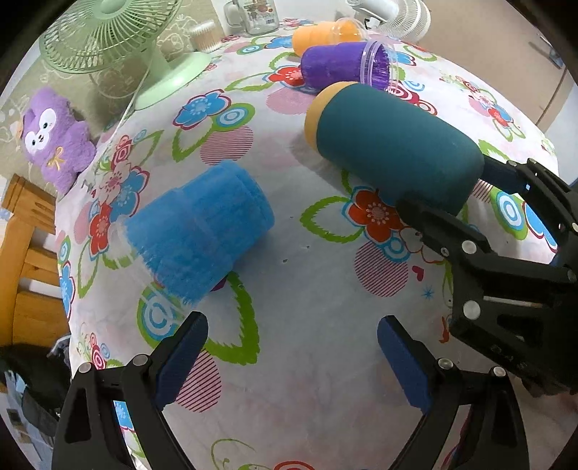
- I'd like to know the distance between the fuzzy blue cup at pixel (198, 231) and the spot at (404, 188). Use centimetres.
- 11.0 centimetres
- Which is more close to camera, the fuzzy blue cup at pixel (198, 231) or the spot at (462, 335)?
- the spot at (462, 335)
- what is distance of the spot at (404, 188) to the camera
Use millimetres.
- 108 millimetres
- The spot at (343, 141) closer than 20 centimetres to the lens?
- yes
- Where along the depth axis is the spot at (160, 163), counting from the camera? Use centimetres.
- 19.9 centimetres
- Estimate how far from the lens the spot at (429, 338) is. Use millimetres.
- 114 millimetres
